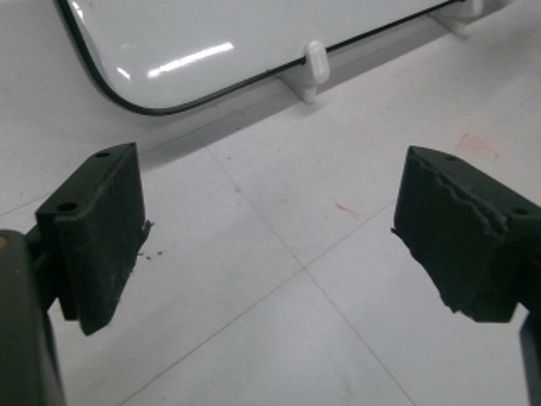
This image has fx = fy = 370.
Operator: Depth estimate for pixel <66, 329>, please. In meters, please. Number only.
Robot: 0.132
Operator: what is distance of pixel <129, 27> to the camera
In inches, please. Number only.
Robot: 5.6
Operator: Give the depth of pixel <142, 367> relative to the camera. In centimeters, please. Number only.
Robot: 13.2
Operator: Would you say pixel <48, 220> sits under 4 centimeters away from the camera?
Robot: no
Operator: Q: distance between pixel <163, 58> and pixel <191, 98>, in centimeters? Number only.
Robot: 2.1
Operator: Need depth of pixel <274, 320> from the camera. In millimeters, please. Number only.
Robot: 153
